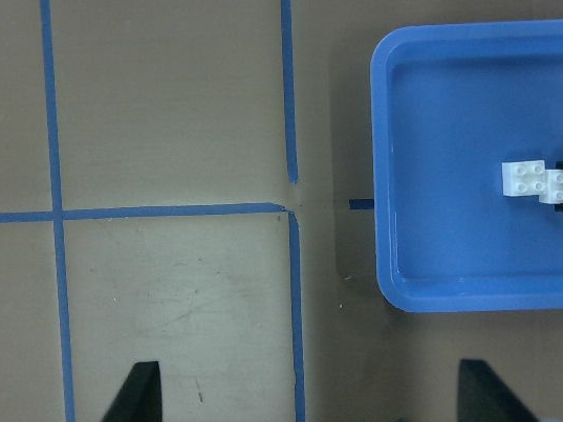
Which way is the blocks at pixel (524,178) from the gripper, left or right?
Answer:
Right.
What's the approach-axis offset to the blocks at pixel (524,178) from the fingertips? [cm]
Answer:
30.4cm.
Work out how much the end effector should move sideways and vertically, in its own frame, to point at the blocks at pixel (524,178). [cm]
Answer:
Right 22.0cm; up 3.6cm.
